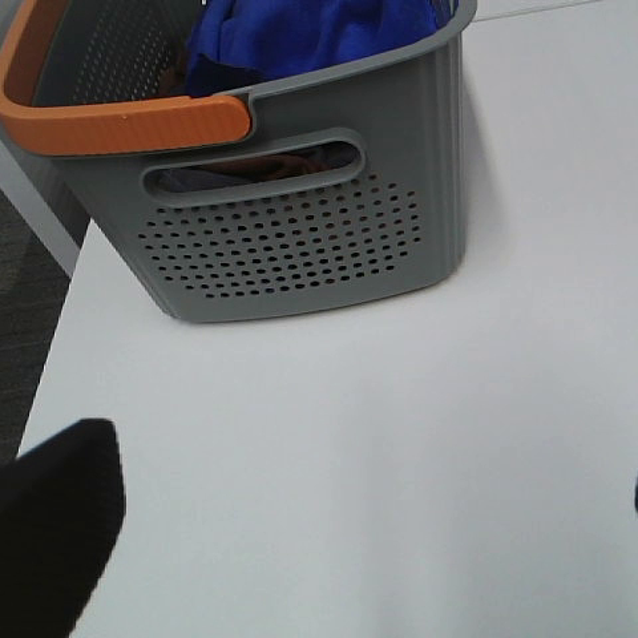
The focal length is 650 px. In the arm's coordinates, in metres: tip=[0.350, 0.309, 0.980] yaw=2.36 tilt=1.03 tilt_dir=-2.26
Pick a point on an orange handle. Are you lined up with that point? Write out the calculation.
Orange handle: pixel (104, 126)
Going straight down, the gripper lands: below the picture
Offset right in the picture ~ -0.143 m
Offset up in the picture ~ 0.208 m
Picture right, in the arm's axes = (cos(yaw), sin(yaw)) = (cos(2.36), sin(2.36)) = (-0.710, 0.704)
Picture up, in the arm's axes = (-sin(yaw), cos(yaw)) = (-0.704, -0.710)
Move = offset right * picture right + offset up * picture up = -0.143 * (-0.710, 0.704) + 0.208 * (-0.704, -0.710) = (-0.045, -0.248) m
Target = tip + move = (0.350, 0.309) + (-0.045, -0.248) = (0.305, 0.061) m
Length of the move = sqrt((-0.045)**2 + (-0.248)**2) = 0.252 m
Lined up (within 0.02 m)? 0.252 >= 0.02, so no
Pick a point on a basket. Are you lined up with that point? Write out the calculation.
Basket: pixel (303, 239)
Going straight down, the gripper lands: below the picture
Offset right in the picture ~ -0.070 m
Offset up in the picture ~ 0.222 m
Picture right, in the arm's axes = (cos(yaw), sin(yaw)) = (cos(2.36), sin(2.36)) = (-0.710, 0.704)
Picture up, in the arm's axes = (-sin(yaw), cos(yaw)) = (-0.704, -0.710)
Move = offset right * picture right + offset up * picture up = -0.070 * (-0.710, 0.704) + 0.222 * (-0.704, -0.710) = (-0.107, -0.207) m
Target = tip + move = (0.350, 0.309) + (-0.107, -0.207) = (0.243, 0.102) m
Length of the move = sqrt((-0.107)**2 + (-0.207)**2) = 0.233 m
Lined up (within 0.02 m)? 0.233 >= 0.02, so no
